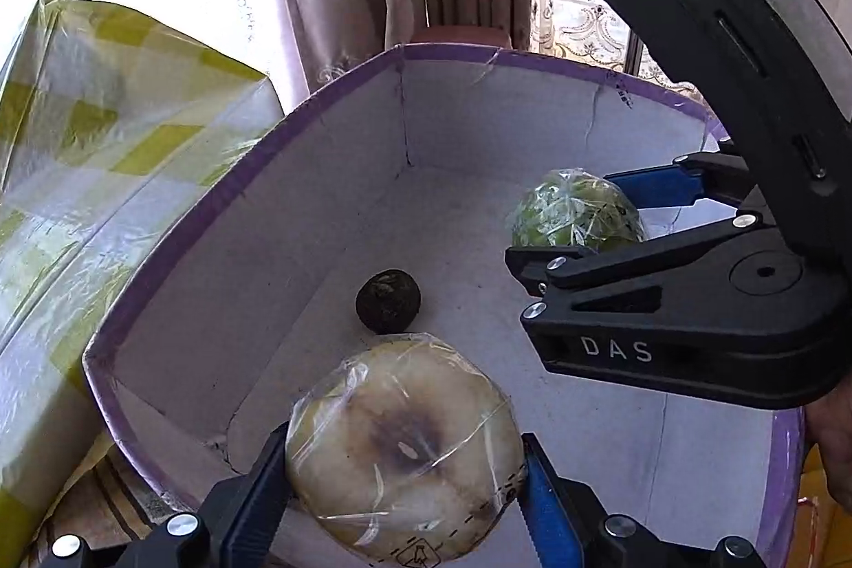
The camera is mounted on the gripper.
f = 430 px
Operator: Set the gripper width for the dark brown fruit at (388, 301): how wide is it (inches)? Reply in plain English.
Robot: The width across the dark brown fruit at (388, 301) works out to 1.4 in.
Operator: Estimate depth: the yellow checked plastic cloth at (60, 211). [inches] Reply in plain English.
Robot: In camera coordinates, the yellow checked plastic cloth at (60, 211) has a depth of 8.0 in.
